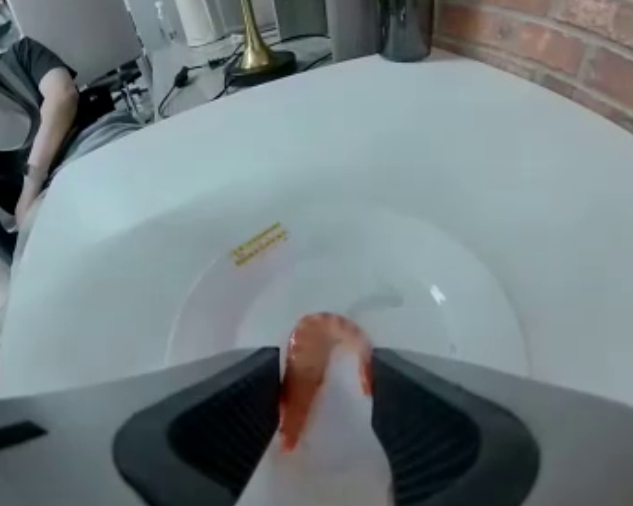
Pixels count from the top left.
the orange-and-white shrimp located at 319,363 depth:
12 centimetres
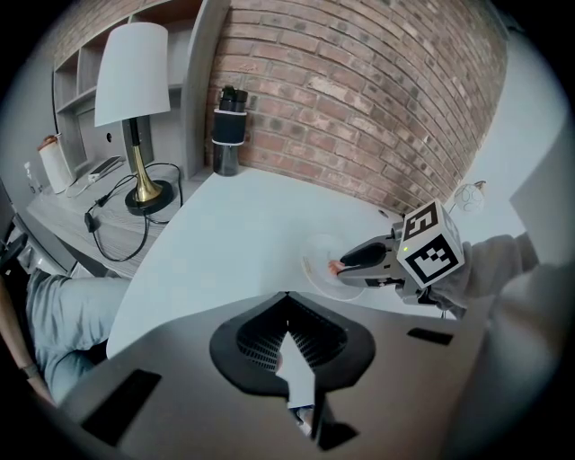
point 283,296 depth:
10 centimetres
